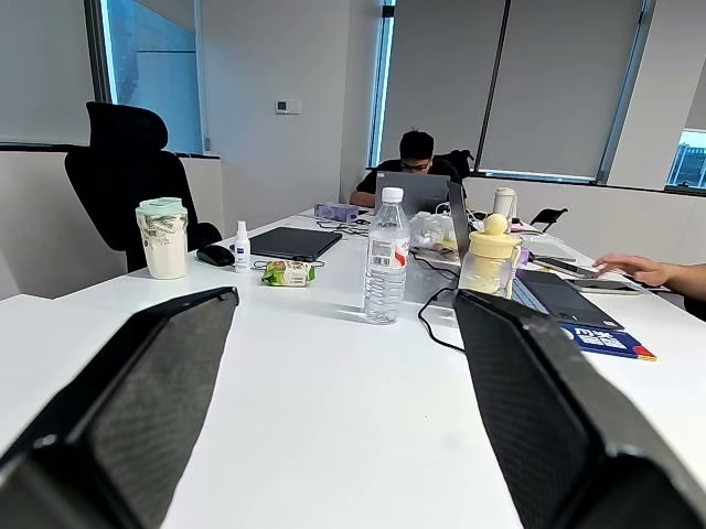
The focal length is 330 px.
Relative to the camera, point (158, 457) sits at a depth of 0.063 m.
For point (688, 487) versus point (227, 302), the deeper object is point (227, 302).
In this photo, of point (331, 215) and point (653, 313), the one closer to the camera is point (653, 313).
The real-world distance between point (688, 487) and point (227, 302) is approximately 0.097 m.
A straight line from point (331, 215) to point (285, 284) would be 0.843 m long.
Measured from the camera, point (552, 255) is 1.044 m away.
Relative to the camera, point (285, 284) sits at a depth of 0.685 m.
